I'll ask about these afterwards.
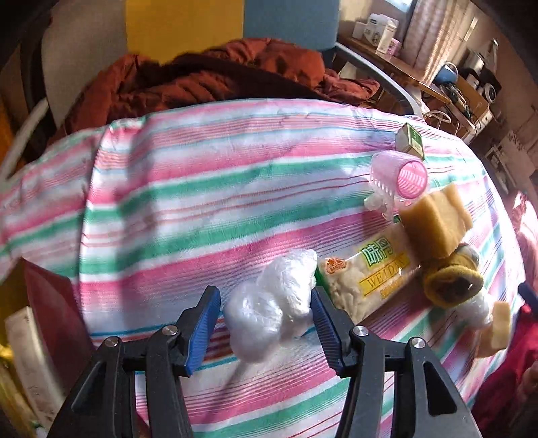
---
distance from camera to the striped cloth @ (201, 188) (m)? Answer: Roughly 0.156 meters
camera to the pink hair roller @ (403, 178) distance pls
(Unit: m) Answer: Roughly 0.126 meters
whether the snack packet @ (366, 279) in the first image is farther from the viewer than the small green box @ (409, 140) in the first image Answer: Nope
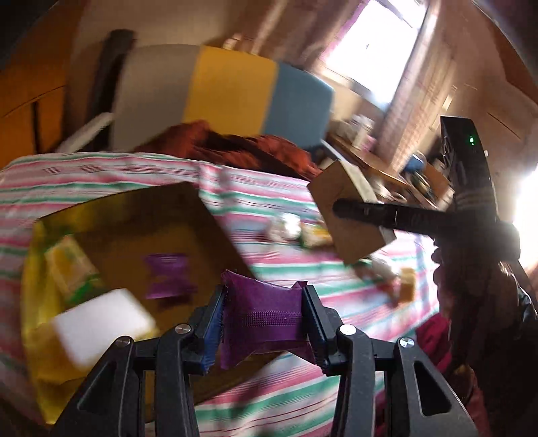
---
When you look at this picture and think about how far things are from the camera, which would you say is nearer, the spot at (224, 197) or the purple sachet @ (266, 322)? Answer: The purple sachet @ (266, 322)
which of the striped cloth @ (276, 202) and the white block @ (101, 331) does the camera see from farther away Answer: The striped cloth
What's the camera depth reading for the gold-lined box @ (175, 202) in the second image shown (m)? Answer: Roughly 0.313 meters
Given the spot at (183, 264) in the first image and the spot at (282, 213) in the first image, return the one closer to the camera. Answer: The spot at (183, 264) in the first image
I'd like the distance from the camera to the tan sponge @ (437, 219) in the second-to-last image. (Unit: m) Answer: Roughly 0.124 meters
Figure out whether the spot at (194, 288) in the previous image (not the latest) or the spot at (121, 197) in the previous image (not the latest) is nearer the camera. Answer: The spot at (194, 288) in the previous image (not the latest)
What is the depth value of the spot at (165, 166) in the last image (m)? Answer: Roughly 0.411 meters
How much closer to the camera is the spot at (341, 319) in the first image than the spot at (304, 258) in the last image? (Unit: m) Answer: 0.266 meters
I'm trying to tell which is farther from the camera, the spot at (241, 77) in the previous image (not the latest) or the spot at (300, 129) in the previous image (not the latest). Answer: The spot at (241, 77) in the previous image (not the latest)
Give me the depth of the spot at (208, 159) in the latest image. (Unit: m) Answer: Roughly 0.540 meters
